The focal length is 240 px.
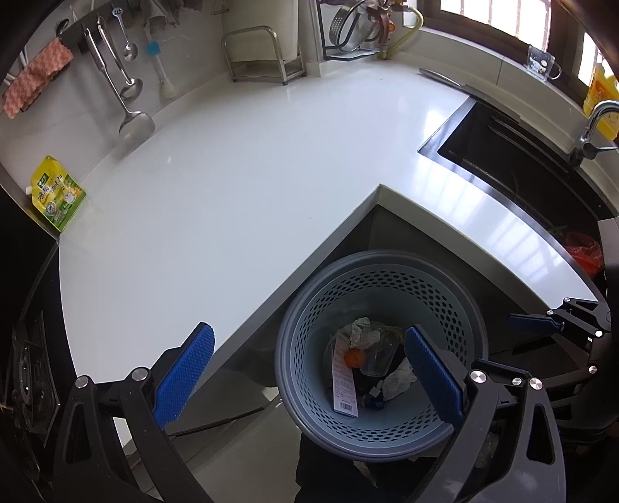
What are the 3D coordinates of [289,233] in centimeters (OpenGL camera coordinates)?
(-2.1, 2.7, -24.6)

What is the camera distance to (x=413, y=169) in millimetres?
272

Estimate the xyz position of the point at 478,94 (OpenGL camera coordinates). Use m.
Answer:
(0.452, 0.439, -0.392)

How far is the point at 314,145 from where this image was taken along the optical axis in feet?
1.030

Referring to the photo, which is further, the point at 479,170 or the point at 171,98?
the point at 479,170

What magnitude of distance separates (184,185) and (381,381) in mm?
492

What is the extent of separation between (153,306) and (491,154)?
31.21 inches

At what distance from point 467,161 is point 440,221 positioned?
490mm

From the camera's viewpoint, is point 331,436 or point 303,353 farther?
point 303,353

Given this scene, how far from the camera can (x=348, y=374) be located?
1.339 feet

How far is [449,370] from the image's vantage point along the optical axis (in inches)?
2.81

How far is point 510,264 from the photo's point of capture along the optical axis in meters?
0.195

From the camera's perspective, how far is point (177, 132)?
0.420m

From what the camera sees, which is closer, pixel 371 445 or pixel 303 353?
pixel 371 445

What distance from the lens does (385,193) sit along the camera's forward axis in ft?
0.893

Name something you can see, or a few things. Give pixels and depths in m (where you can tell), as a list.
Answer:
- yellow-green pouch (58, 193)
- dark sink (503, 154)
- hob (30, 371)
- grey-blue perforated waste basket (387, 258): 0.297 m
- red bag (583, 252)
- white counter (231, 185): 0.294 m

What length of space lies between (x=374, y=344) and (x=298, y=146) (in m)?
0.372

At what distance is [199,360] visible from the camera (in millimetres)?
93
